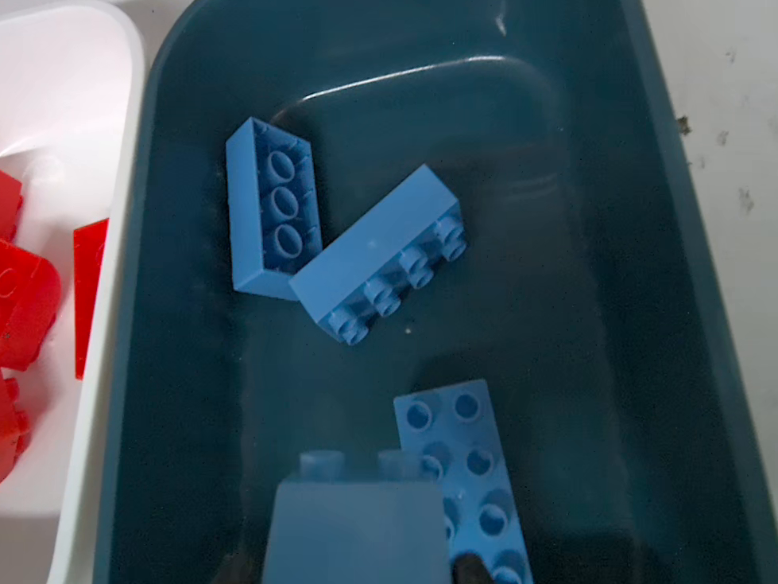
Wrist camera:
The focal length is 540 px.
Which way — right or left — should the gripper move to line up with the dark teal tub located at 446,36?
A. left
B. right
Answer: B
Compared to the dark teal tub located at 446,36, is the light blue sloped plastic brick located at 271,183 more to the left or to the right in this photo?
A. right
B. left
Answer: B
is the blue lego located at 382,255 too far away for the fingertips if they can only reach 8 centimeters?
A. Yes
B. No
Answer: A
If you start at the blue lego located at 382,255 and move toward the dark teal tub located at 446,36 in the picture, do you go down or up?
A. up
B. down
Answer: A
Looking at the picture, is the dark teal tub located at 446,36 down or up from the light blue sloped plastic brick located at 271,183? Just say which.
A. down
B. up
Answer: B
